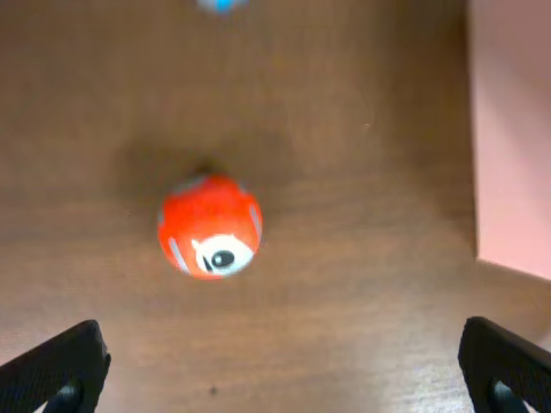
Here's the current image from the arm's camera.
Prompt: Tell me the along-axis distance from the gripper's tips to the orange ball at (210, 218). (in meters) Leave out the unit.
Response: 0.100

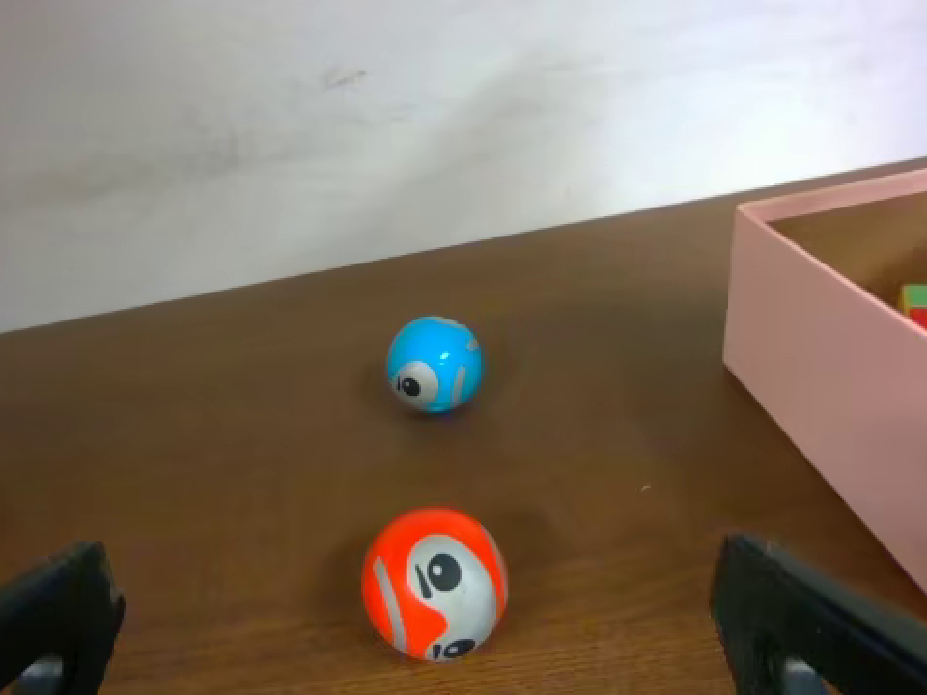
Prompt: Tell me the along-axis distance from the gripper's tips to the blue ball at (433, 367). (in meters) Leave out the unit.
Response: 0.253

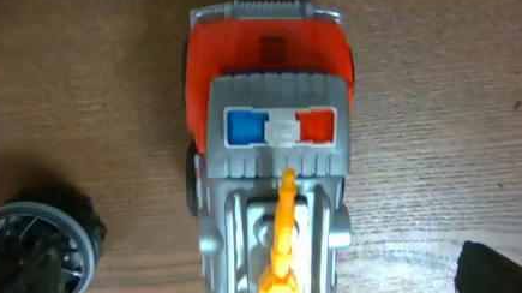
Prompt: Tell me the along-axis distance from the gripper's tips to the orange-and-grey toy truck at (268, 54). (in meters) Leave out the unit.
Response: 0.049

